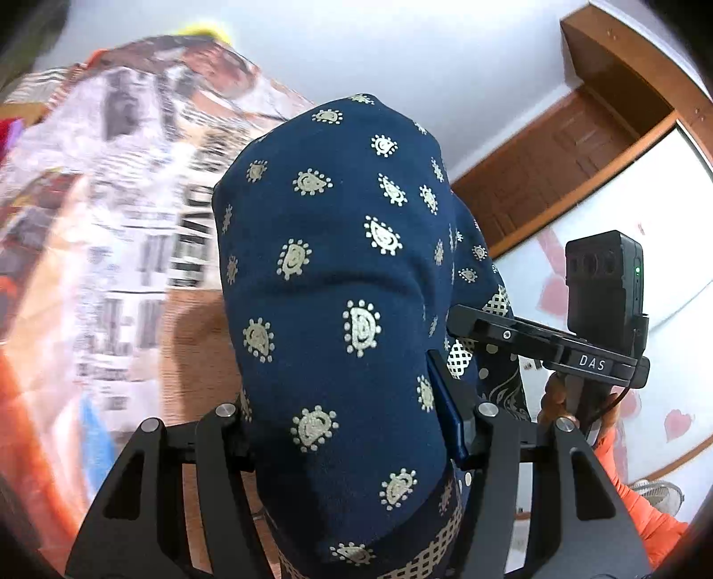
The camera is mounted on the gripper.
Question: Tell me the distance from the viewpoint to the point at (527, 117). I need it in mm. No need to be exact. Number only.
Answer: 1685

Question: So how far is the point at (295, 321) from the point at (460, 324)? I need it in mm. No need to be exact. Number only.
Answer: 135

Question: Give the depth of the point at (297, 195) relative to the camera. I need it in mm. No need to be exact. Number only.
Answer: 97

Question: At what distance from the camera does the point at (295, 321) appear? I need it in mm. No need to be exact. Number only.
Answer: 84

